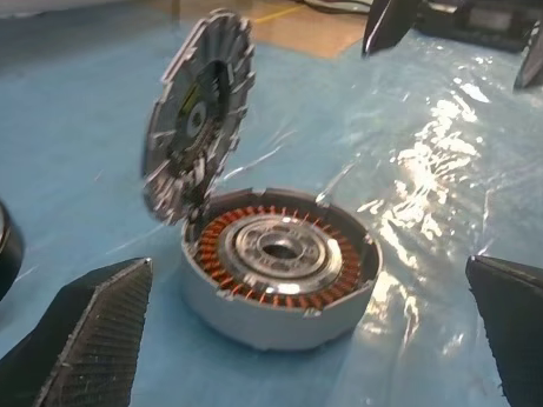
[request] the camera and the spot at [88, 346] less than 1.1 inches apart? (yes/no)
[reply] no
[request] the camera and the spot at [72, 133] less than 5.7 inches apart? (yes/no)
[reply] no
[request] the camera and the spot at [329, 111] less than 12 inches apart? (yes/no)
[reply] no
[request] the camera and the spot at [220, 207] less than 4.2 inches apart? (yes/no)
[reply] no
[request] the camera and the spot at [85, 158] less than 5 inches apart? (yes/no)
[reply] no
